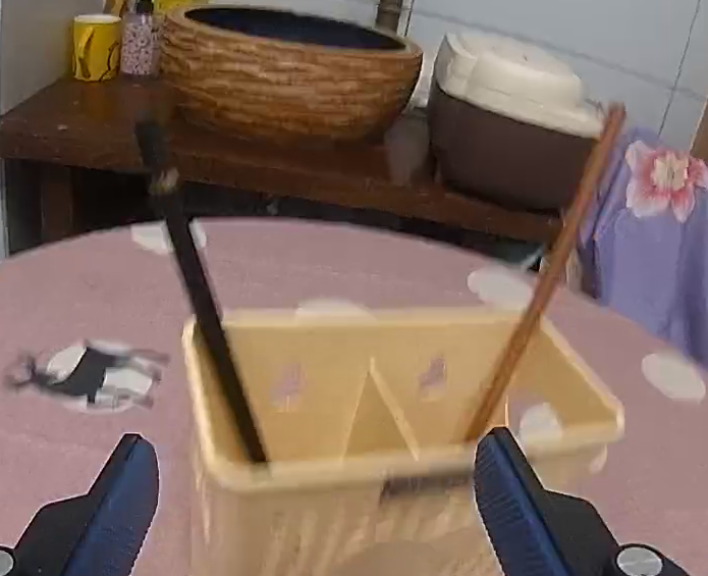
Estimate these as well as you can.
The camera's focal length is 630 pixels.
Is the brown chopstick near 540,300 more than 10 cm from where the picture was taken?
yes
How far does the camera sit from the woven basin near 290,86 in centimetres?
75.1
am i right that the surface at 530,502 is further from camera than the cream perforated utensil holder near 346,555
no
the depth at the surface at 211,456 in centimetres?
15.8
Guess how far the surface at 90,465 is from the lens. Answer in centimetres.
32.5
